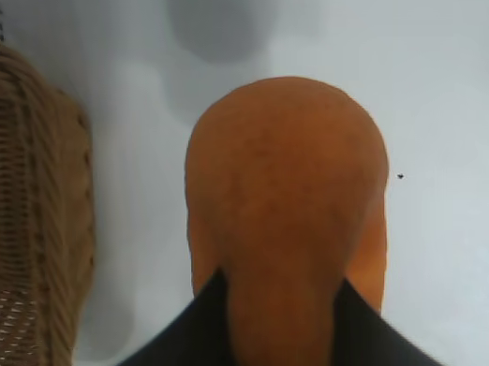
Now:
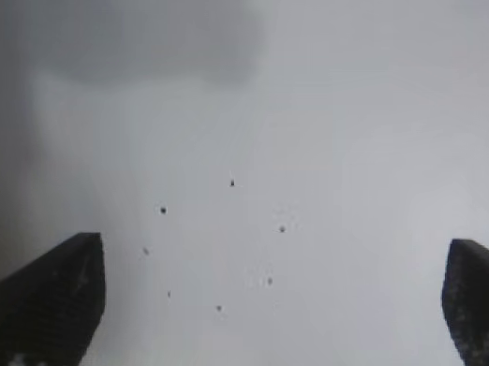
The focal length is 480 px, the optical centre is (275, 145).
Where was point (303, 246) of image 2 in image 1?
[423, 193]
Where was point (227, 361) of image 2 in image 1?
hidden
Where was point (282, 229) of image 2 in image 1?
[403, 172]
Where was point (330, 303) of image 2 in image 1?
[443, 256]
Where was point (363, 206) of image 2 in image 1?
out of view
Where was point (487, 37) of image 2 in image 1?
out of view
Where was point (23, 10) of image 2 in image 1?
out of view
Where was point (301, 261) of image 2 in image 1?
[418, 208]
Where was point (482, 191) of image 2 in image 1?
out of view
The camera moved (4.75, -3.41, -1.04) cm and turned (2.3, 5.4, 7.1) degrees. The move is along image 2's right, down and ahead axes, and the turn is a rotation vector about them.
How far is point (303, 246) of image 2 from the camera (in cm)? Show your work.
Match in image 1: (423, 193)
Lens distortion: small
Corrected for the turn = (423, 193) rotated by (-2.3, -5.4, -7.1) degrees = (381, 196)
Shift in x = 381 - 303 = 78 px
Pixels from centre = 381 - 275 = 106 px
Depth = (focal length · move right - pixels from centre · move ahead) / shift = (480 · 4.75 - 106 · (-1.04)) / 78 = (2280 - (-110.24)) / 78 = 2390.24 / 78 = 30.6 cm
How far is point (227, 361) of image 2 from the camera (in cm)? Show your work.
Match in image 1: hidden, so can't triangulate
Depth ≈ 31.9 cm
